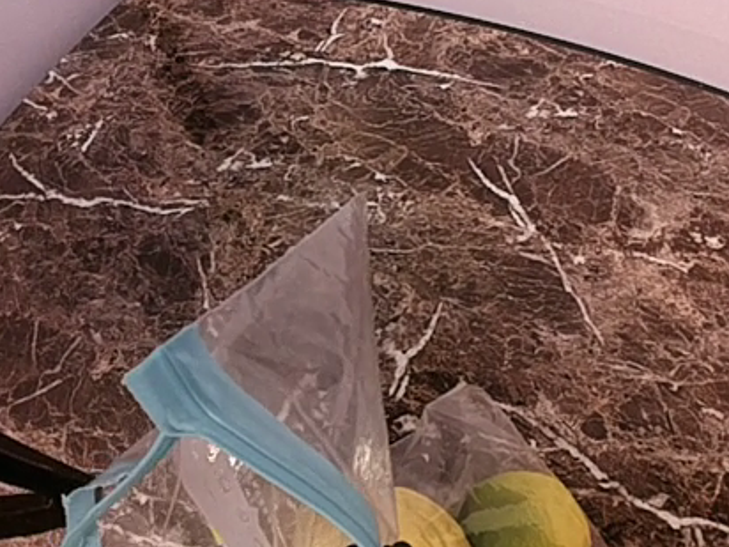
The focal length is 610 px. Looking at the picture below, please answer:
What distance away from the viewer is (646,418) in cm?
33.3

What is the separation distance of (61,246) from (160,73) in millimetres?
202

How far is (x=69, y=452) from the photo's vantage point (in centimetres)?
35.4

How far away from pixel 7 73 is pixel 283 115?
349mm

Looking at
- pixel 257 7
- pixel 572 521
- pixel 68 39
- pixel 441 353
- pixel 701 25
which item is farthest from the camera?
pixel 68 39

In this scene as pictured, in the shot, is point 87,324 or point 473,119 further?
point 473,119

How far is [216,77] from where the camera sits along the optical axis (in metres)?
0.527

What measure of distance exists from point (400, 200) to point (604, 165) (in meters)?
0.160

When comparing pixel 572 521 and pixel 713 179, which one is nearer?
pixel 572 521

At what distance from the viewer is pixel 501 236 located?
40.9cm

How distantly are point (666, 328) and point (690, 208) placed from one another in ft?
0.352

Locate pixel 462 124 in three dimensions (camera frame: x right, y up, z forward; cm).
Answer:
(7.8, 11.8, 46.7)

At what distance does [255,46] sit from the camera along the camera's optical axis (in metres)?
0.544

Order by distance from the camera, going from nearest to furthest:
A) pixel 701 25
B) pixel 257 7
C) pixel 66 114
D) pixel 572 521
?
1. pixel 572 521
2. pixel 701 25
3. pixel 66 114
4. pixel 257 7

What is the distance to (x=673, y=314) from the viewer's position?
1.199 feet

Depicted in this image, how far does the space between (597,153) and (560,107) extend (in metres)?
0.056

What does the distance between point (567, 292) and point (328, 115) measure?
0.782 ft

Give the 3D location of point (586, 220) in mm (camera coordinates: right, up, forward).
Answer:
(157, 37, 410)

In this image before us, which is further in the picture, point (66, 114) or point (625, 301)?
point (66, 114)

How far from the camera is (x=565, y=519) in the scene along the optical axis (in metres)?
0.248

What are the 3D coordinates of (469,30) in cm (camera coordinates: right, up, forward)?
(9.8, 22.6, 52.9)

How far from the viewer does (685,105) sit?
0.461m

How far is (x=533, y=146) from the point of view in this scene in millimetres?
449
